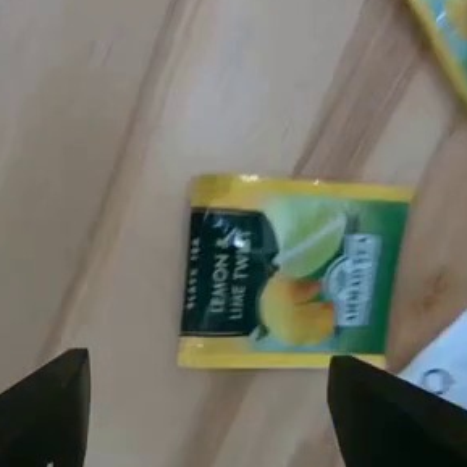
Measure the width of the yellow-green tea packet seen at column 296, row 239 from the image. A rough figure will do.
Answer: That'd be about 0.07 m.
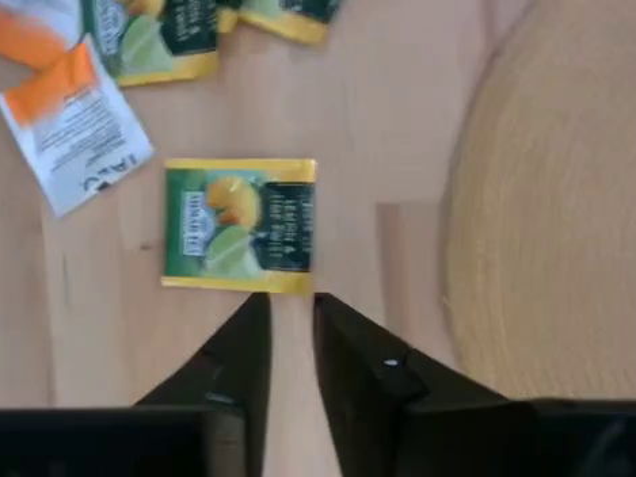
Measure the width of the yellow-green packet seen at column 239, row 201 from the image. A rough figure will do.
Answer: That'd be about 0.07 m.
